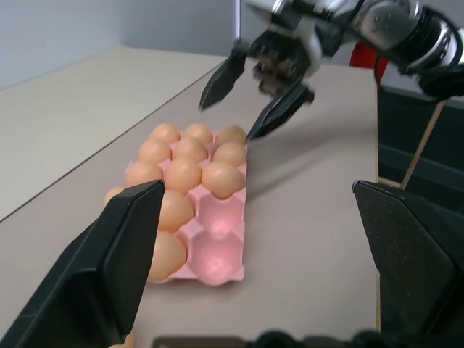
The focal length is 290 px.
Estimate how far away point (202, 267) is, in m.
0.238
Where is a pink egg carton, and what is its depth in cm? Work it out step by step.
Position in the image: (213, 235)
Edge pixels: (175, 233), (243, 237)
Span in the image = sqrt((243 - 175)^2 + (237 - 233)^2) = 68 px
Actual span: about 5.9 cm
Distance = focal length * actual span / span in the image = 290 * 5.9 / 68 = 25.2 cm
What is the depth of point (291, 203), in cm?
31.1
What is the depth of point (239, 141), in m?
0.351
